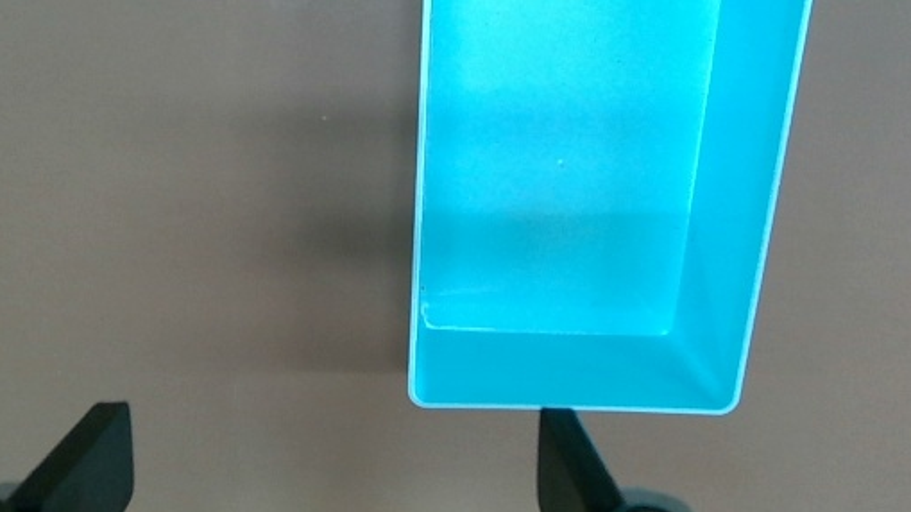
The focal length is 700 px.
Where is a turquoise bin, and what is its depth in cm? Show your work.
Position in the image: (607, 97)
Edges: (418, 173), (778, 187)
Size in the image = √((778 - 418)² + (187 - 173)²) = 360 px
Actual size ≈ 25.7 cm
Depth = focal length × actual size / size in the image = 700 × 25.7 / 360 = 50.0 cm
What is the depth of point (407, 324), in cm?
59.3
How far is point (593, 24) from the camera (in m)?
0.527
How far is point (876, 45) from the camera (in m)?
0.529
